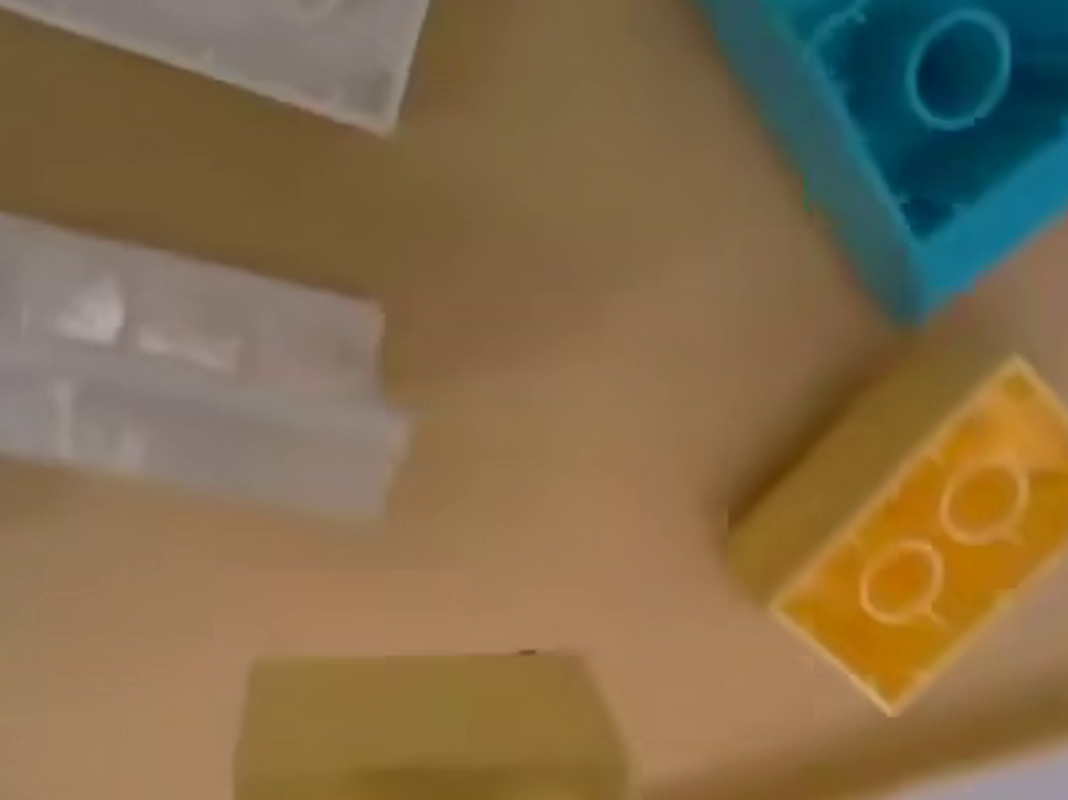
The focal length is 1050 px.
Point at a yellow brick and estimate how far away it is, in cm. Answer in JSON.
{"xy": [948, 531], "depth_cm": 15.3}
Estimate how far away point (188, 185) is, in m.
0.14
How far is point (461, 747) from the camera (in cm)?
8.2
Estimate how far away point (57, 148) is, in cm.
13.8
